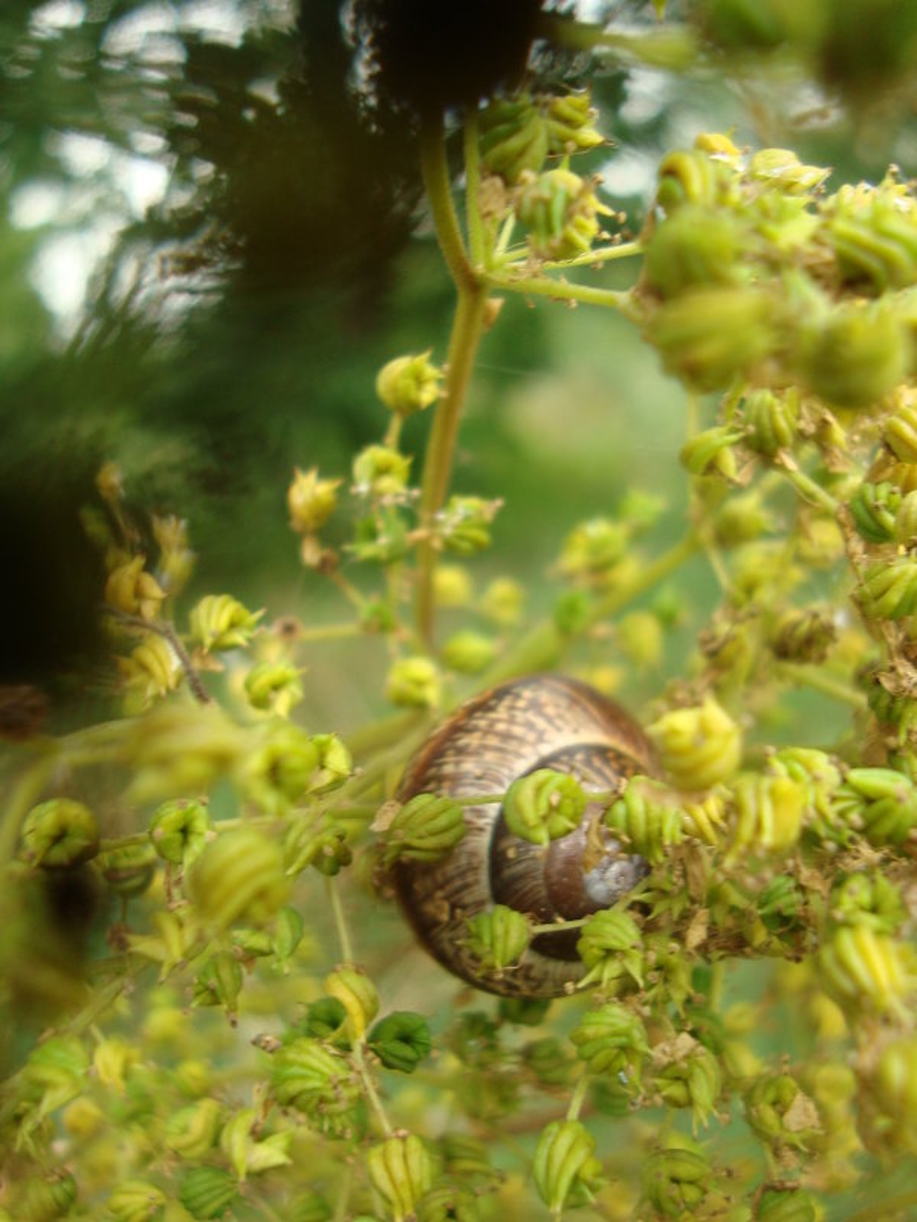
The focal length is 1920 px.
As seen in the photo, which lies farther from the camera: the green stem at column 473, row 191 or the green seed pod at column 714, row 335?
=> The green stem
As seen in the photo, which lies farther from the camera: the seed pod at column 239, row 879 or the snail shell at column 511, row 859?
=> The snail shell
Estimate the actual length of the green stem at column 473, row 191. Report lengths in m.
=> 0.010 m
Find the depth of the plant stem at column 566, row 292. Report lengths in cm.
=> 12.3 cm
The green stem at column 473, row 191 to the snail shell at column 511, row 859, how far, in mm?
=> 47 mm
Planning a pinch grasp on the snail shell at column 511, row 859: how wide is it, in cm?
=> 1.8 cm
